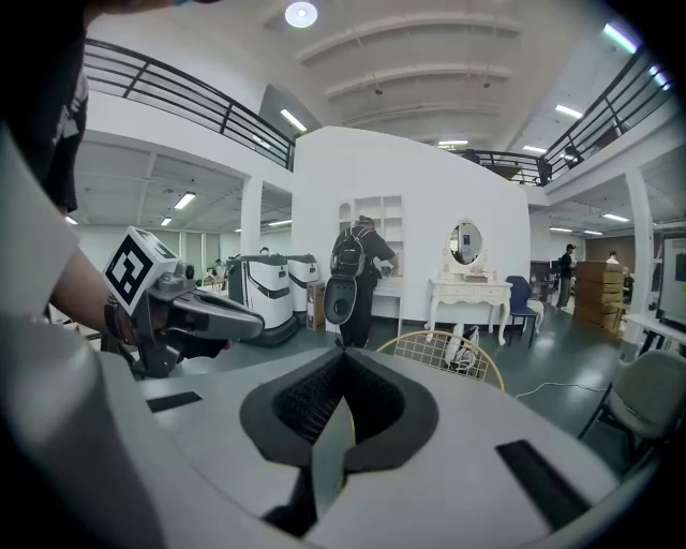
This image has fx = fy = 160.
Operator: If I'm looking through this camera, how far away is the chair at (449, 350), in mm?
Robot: 1252mm.
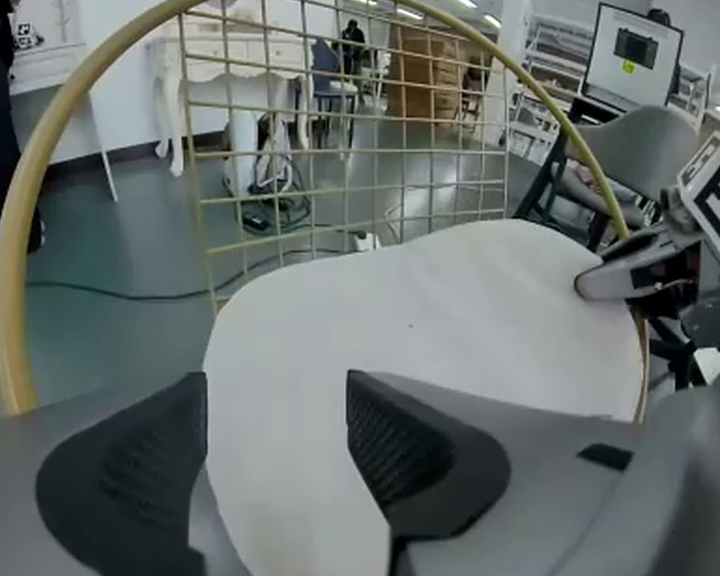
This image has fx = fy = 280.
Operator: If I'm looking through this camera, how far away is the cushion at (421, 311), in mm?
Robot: 265mm.
